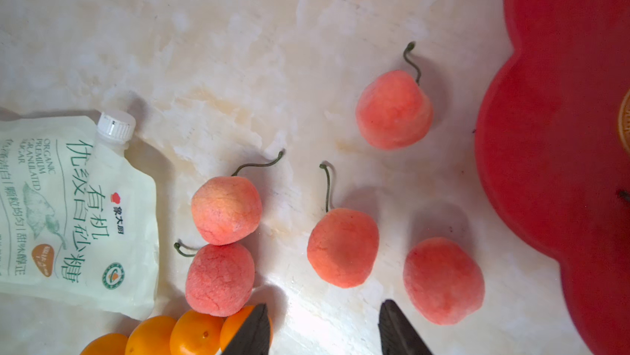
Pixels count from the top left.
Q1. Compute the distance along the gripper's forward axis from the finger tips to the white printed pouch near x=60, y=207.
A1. It's 10.9 cm.

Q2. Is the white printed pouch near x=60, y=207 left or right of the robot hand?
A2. It's left for the white printed pouch near x=60, y=207.

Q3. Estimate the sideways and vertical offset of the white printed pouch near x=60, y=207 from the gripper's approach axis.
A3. Shift 21.1 cm to the left and 2.8 cm down.

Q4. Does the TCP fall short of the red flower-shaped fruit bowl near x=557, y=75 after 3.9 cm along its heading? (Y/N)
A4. Y

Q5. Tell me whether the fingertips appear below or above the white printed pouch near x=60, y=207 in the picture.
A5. In the picture, the fingertips are below the white printed pouch near x=60, y=207.

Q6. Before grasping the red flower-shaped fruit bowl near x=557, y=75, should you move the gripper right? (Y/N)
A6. Y

